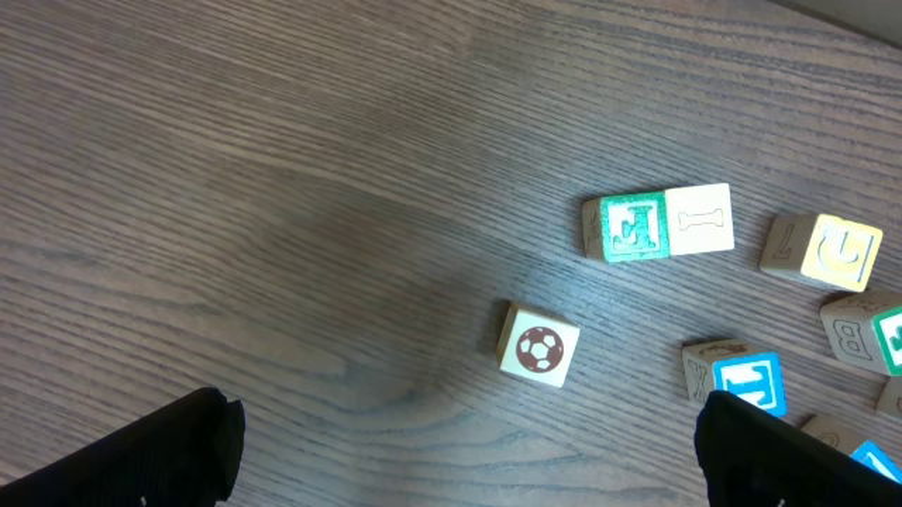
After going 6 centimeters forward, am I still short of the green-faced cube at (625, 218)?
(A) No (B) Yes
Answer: B
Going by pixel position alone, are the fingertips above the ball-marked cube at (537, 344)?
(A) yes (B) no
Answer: B
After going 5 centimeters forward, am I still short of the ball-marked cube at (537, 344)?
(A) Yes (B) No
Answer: A
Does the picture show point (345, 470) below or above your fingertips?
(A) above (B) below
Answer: B
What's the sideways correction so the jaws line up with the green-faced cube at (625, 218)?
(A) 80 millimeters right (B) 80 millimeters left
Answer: A
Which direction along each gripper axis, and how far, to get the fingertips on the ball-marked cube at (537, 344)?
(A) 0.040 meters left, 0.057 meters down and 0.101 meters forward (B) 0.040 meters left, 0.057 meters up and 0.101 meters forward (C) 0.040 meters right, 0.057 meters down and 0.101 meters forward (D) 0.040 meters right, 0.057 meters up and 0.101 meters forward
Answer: C
